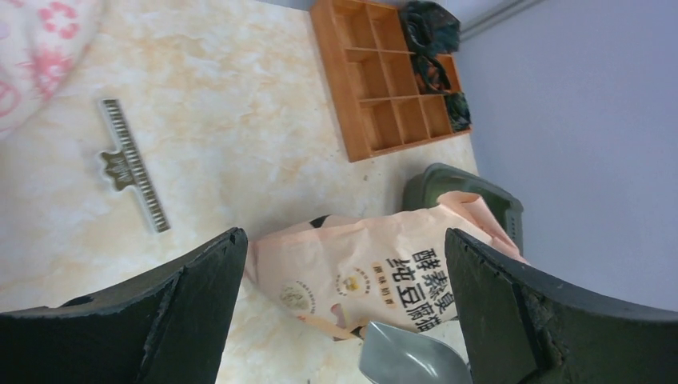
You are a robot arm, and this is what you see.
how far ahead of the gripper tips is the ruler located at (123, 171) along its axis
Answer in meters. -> The ruler located at (123, 171): 0.155 m.
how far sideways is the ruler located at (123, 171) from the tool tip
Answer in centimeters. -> Best guess: 22.2 cm left.
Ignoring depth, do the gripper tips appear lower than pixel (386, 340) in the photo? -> No.
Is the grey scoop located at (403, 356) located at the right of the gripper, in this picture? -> Yes.
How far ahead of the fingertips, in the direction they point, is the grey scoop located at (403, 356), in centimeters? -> Around 1.7 cm to go.
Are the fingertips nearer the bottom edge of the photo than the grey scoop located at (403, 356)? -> No.
